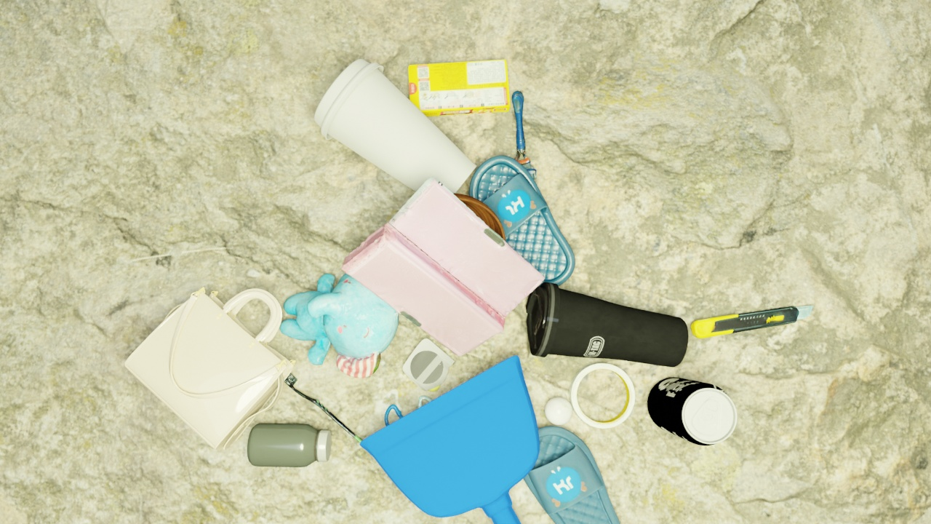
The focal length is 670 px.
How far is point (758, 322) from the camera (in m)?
0.982
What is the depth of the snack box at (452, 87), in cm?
101.7
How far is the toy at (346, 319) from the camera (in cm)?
94.6
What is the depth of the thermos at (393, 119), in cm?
96.5
